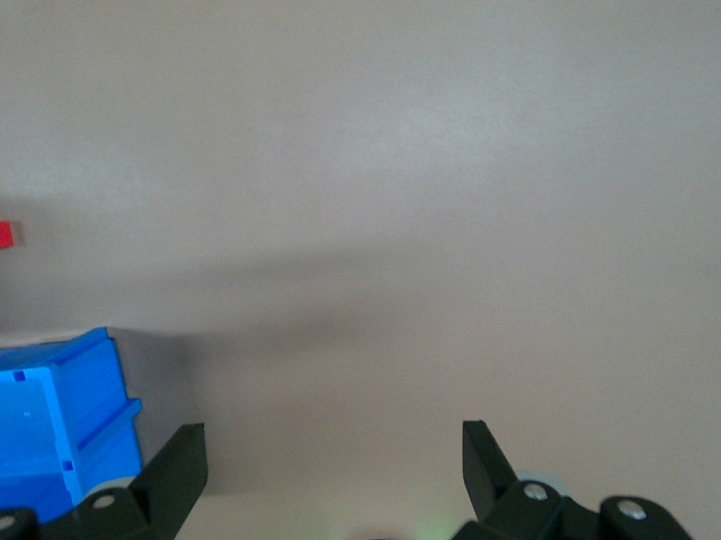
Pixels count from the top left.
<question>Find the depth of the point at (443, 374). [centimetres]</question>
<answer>62.7 centimetres</answer>
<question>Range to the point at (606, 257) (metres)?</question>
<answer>0.587 metres</answer>
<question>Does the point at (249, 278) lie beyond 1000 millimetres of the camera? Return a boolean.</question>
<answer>false</answer>
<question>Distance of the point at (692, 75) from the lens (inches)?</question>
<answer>21.3 inches</answer>
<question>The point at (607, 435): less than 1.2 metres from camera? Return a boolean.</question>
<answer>true</answer>
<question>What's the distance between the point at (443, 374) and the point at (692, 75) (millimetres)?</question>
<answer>499 millimetres</answer>
